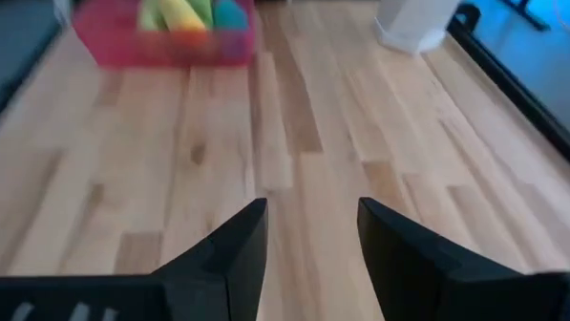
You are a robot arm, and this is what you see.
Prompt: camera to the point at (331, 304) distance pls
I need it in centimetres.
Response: 27 centimetres

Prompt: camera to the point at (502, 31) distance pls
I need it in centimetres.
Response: 211 centimetres

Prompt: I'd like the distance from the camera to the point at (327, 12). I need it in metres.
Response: 0.64 metres

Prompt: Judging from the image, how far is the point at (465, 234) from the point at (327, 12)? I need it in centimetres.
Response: 51 centimetres

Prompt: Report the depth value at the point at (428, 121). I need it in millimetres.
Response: 440 millimetres

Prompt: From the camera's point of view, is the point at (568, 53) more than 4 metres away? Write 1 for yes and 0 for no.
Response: 0

